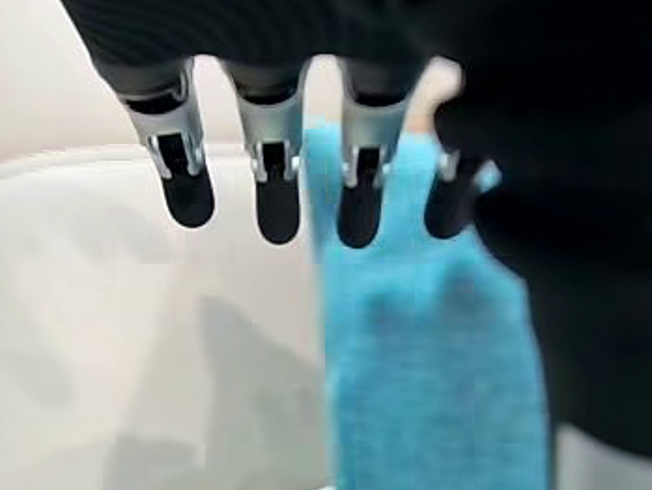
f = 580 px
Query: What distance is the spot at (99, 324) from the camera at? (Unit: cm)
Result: 26.1
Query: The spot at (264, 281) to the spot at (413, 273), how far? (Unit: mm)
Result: 116
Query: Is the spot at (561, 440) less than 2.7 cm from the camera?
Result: no
